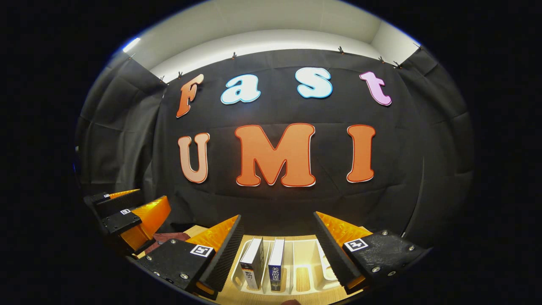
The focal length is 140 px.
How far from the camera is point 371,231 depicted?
0.541m

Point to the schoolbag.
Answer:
(167, 238)

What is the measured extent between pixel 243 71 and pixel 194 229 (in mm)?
1149

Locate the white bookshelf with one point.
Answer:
(313, 267)

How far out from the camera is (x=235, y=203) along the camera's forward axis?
62.3cm

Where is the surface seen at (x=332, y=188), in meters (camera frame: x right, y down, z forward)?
(0.272, 0.168, 0.551)

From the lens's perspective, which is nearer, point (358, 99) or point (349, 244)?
point (349, 244)

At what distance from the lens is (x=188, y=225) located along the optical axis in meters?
0.666

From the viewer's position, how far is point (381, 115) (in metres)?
0.505

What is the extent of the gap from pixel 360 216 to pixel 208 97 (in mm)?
1155

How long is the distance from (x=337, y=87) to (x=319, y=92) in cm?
11.7

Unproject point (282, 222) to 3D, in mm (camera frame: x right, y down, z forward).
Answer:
(54, 384, 611)

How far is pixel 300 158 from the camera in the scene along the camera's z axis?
0.564 m

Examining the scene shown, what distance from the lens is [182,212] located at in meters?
0.682

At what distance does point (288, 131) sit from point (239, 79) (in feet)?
1.497

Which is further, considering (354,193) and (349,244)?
(354,193)

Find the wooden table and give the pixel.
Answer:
(302, 283)

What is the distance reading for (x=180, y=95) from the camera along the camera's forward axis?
2.383 ft

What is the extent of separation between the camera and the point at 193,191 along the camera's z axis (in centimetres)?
67.2
